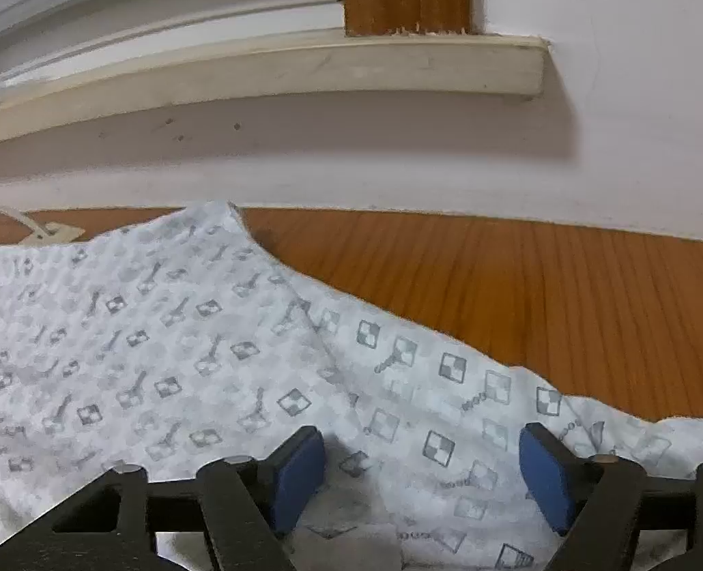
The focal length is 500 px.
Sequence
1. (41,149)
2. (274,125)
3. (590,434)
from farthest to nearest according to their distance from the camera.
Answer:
(41,149)
(274,125)
(590,434)

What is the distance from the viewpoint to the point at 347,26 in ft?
0.877

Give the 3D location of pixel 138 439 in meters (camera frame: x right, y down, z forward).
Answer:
(-0.079, 0.054, 0.168)

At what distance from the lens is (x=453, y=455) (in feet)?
0.480

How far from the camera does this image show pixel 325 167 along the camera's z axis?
0.328 meters

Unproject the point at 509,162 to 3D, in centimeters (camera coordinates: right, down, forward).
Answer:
(9.2, -7.4, 28.9)

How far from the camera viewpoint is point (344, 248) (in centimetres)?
29.4

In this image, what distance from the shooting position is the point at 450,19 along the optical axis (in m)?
0.246

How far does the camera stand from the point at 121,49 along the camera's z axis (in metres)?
0.422

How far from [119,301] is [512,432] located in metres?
0.188

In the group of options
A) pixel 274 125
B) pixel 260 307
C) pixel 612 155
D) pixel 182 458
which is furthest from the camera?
pixel 274 125

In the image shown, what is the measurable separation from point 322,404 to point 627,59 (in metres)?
0.239

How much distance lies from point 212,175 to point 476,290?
213 millimetres

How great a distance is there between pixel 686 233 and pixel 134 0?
1.610ft

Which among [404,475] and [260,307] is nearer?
[404,475]

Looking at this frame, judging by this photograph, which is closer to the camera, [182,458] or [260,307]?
[182,458]

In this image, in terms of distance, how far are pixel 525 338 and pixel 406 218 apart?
0.130 meters

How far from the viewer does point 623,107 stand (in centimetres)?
24.9

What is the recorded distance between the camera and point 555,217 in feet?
0.978

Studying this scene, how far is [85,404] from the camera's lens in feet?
0.610

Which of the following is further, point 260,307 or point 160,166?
point 160,166

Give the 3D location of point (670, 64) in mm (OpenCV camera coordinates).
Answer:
(172, -128, 225)

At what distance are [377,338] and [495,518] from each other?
84mm
